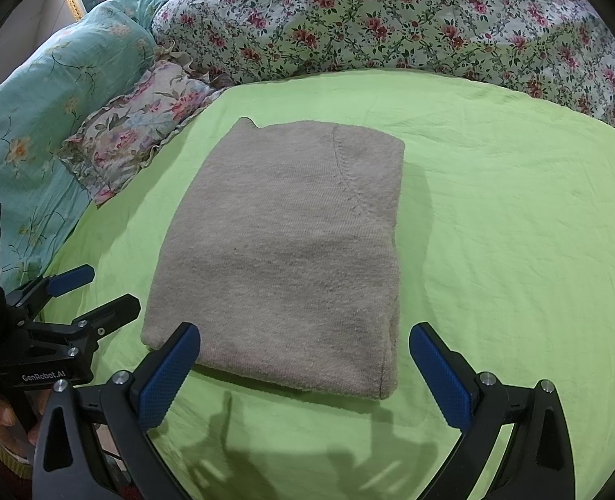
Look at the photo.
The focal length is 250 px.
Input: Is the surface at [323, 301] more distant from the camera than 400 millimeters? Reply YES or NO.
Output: NO.
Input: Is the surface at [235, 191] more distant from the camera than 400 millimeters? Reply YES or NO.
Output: NO.
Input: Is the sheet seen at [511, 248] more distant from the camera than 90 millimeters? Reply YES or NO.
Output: YES.
